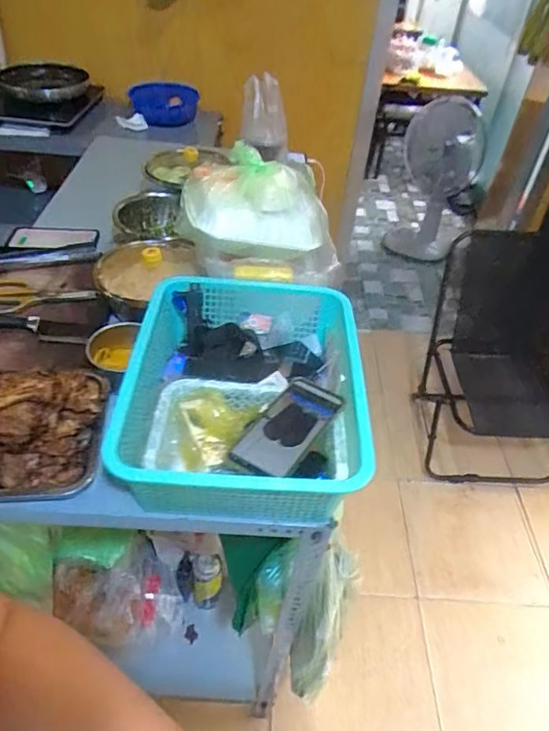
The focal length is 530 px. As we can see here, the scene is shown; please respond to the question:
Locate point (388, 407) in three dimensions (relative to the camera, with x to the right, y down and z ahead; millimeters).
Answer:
(443, 163, 2060)

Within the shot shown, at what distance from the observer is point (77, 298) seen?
0.904 meters

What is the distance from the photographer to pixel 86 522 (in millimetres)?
660

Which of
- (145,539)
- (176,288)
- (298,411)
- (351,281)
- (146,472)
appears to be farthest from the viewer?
(351,281)

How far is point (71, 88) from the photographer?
5.403ft

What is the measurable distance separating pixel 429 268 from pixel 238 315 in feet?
6.886

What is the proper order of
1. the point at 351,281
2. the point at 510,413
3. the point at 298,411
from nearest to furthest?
the point at 298,411, the point at 510,413, the point at 351,281

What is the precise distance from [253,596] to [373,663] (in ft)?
1.903

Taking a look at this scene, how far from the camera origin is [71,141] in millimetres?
1669

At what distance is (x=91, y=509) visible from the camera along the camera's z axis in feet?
2.158

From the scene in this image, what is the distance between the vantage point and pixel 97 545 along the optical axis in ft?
3.921

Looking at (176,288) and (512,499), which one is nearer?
(176,288)

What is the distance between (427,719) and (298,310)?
1026mm

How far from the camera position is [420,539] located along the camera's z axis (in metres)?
1.589

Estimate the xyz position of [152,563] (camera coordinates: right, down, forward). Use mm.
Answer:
(-280, 456, 1229)

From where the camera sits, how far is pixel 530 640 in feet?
4.599

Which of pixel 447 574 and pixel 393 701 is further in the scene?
pixel 447 574

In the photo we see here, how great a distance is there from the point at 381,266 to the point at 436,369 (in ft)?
3.290

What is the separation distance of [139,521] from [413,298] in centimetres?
219.3

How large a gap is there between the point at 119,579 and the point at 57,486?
0.552 meters

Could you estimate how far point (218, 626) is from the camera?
1.259 metres

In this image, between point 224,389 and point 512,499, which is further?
point 512,499

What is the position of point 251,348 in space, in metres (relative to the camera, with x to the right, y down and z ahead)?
(-0.034, -0.025, 0.788)
